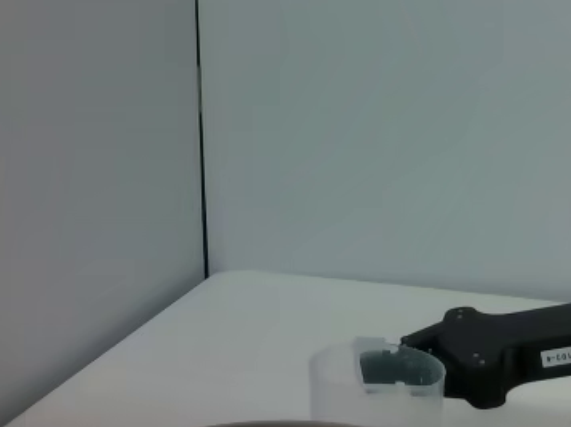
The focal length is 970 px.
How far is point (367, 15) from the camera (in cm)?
85.9
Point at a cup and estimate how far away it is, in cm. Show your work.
Pixel: (363, 386)
Edge pixels: (309, 371), (442, 397)
Apparent size = sqrt((442 - 309)^2 + (397 - 371)^2) = 136 px
Physical size ≈ 7.4 cm
Distance = focal length * physical size / apparent size = 970 * 7.4 / 136 = 52.8 cm
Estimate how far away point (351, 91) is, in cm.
88.0
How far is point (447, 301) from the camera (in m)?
0.857
